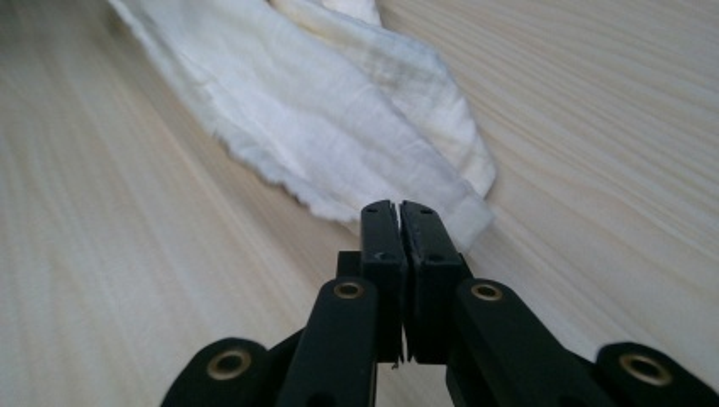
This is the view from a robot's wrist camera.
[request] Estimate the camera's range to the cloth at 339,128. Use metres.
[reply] 0.173 m
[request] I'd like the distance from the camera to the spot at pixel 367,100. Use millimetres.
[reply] 170 mm
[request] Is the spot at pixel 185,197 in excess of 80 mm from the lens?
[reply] Yes
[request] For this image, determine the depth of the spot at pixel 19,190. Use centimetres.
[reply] 17.8 cm
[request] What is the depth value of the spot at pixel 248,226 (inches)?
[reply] 6.3 in
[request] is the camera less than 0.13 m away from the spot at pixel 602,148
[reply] No
